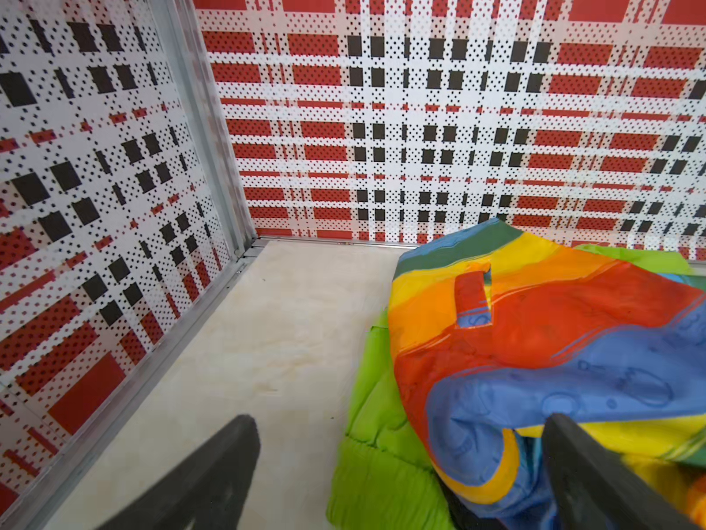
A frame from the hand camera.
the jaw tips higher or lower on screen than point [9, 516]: higher
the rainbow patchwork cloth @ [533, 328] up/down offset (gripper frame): down 3.0 cm
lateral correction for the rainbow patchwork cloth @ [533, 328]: right
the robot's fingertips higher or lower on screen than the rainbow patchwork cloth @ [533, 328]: lower
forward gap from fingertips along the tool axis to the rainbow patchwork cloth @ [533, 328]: 8.6 cm
